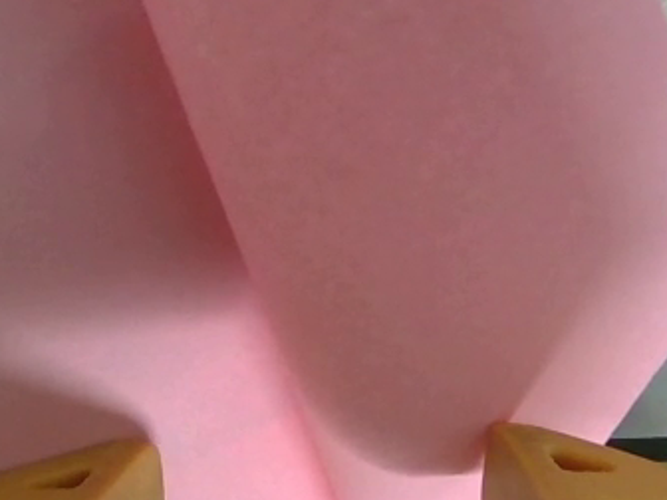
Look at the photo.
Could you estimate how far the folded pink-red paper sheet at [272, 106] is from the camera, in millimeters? Estimated at 76mm.
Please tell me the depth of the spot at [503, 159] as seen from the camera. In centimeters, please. 9.6cm, roughly.
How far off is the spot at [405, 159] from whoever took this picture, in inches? 3.4in.
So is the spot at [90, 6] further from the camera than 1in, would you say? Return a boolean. True
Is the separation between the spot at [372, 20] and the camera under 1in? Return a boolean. False
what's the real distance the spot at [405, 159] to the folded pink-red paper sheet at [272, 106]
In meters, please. Roughly 0.019m.
